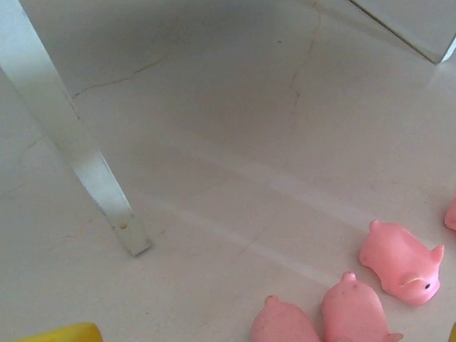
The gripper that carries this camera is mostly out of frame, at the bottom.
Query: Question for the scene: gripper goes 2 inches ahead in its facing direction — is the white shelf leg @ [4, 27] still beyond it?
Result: No
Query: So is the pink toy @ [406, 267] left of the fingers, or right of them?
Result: Right
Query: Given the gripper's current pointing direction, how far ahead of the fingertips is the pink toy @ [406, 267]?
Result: 3.2 inches
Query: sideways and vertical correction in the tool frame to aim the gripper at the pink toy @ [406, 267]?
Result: 2.7 inches to the right, 1.4 inches down
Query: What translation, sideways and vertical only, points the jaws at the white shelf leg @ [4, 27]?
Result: 2.8 inches to the left, 2.9 inches up
